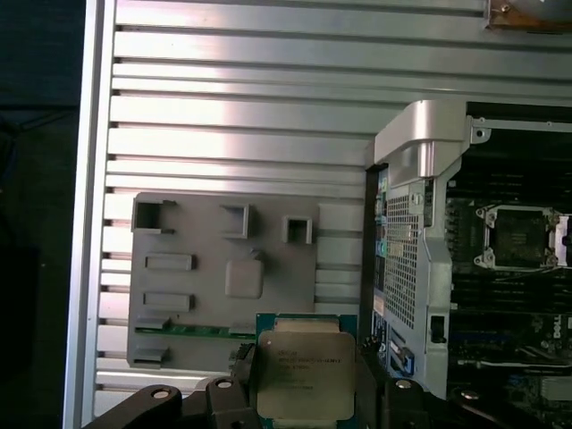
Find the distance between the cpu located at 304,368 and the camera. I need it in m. 0.154 m, roughly.
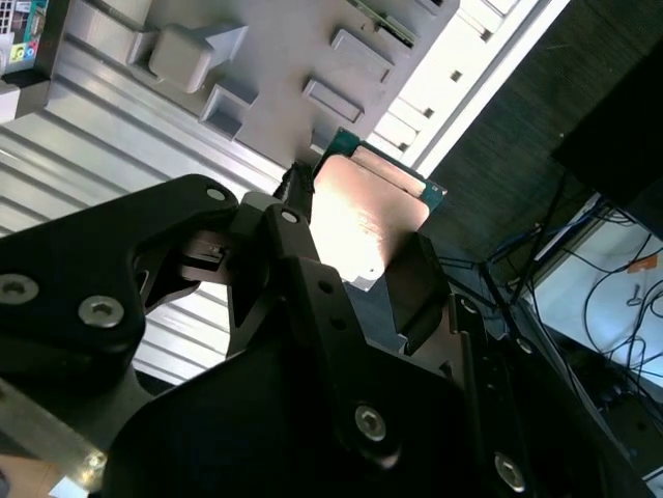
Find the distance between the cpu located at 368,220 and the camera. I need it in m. 0.152 m, roughly.
